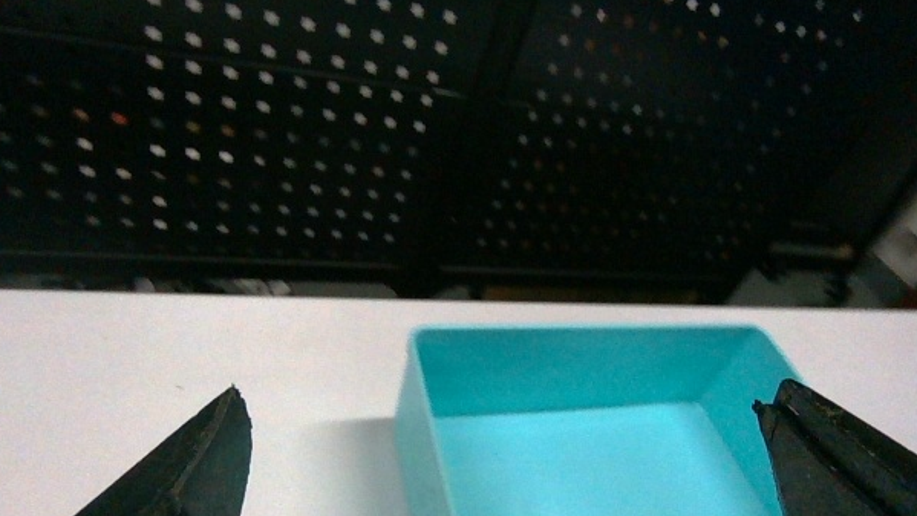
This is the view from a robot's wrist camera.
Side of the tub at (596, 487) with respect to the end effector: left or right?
right
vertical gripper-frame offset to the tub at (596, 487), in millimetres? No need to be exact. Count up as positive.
-322
